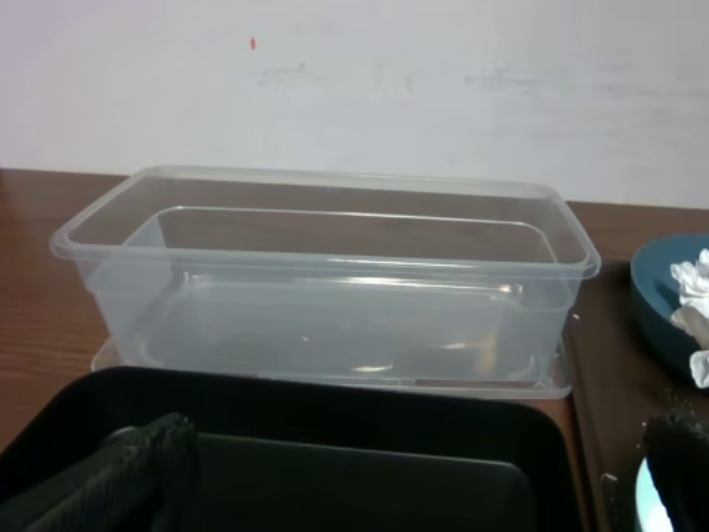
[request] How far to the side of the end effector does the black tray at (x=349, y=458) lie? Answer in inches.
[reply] About 1.6 inches left.
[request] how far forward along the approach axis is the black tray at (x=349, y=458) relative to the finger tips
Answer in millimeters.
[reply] It's 130 millimeters.
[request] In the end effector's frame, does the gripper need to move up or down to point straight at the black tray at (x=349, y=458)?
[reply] You'd move down.
